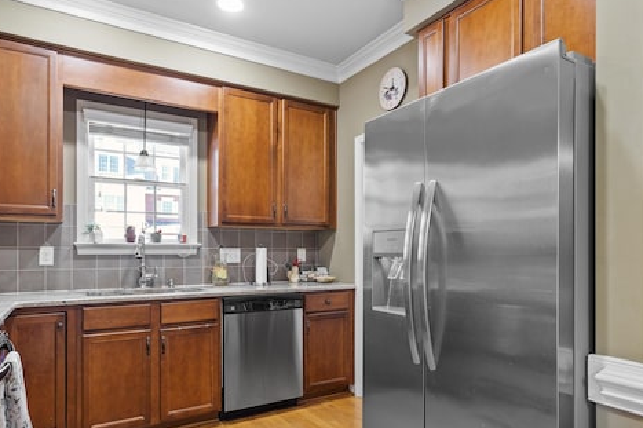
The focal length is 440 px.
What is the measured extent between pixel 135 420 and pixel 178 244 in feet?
4.48

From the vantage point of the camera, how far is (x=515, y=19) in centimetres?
218

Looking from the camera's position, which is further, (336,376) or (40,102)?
(336,376)

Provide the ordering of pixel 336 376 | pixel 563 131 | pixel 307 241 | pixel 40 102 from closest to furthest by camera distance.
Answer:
pixel 563 131 < pixel 40 102 < pixel 336 376 < pixel 307 241

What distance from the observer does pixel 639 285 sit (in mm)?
1240

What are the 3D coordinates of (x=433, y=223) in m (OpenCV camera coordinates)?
(0.44, 0.04, 1.72)

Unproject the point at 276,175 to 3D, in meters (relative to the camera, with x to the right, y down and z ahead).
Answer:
(-0.39, -0.33, 3.86)

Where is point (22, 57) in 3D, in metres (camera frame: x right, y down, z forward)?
(-1.90, -0.99, 2.93)

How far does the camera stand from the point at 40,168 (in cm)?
294

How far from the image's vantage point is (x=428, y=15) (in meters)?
2.67

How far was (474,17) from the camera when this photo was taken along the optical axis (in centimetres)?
242

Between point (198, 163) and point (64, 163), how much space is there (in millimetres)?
1001

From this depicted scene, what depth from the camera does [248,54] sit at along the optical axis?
12.2 ft

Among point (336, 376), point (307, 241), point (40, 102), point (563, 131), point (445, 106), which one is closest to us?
point (563, 131)

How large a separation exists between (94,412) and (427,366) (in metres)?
2.18

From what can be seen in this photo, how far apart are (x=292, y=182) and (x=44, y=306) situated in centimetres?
208

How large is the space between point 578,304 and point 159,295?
2.51m

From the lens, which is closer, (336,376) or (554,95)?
(554,95)

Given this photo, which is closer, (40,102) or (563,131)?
(563,131)

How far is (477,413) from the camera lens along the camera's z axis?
1523 mm

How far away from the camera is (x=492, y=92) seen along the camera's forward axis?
155 cm

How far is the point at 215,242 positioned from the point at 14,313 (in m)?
1.60

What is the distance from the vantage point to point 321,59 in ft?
13.2
